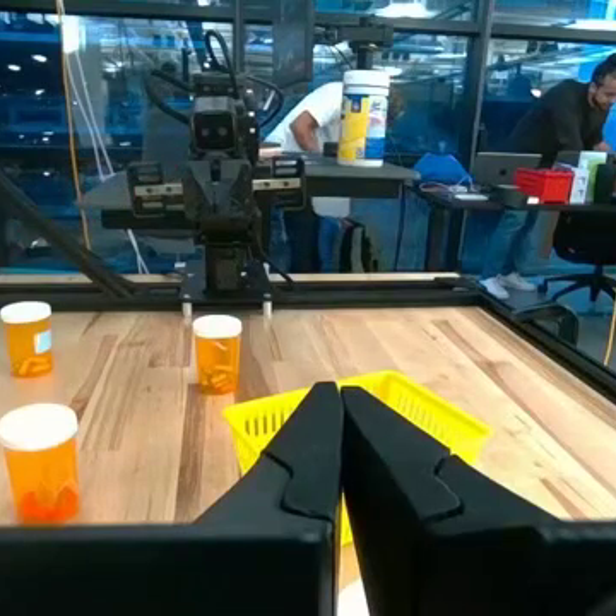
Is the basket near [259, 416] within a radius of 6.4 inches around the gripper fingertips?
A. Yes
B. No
B
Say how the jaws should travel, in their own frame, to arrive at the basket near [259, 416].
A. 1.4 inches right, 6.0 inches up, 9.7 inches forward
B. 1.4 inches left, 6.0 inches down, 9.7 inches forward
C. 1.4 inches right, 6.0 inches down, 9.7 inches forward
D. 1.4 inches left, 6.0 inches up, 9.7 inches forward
B
